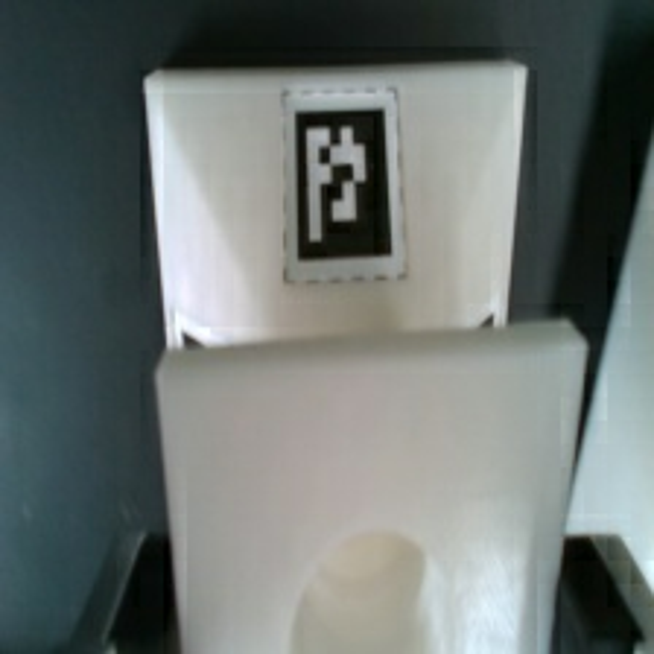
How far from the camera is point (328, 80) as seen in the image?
0.105 meters

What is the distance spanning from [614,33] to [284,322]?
0.091 meters

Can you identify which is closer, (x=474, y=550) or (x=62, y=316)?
(x=474, y=550)

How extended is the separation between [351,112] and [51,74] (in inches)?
2.76

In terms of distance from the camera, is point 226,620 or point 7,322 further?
point 7,322

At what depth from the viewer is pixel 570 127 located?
11.9 cm

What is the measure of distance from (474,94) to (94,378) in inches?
4.14

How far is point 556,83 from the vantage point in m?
0.117

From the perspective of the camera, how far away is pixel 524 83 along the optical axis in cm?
11.4

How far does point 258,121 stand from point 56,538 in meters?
0.092

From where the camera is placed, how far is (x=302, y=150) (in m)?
0.105

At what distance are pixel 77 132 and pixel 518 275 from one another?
0.115m

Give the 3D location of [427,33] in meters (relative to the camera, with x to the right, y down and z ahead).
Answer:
(0.023, -0.039, 0.112)

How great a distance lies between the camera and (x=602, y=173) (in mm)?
123

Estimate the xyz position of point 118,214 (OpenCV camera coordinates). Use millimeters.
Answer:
(-53, -15, 115)

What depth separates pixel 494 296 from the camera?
0.401 feet

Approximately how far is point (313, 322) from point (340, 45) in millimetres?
38

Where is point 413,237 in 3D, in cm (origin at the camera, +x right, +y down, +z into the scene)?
(2.0, -1.1, 11.0)

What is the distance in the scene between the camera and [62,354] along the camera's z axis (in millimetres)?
122

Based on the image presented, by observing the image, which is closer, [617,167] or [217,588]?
[217,588]

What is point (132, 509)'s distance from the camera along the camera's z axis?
0.436 feet
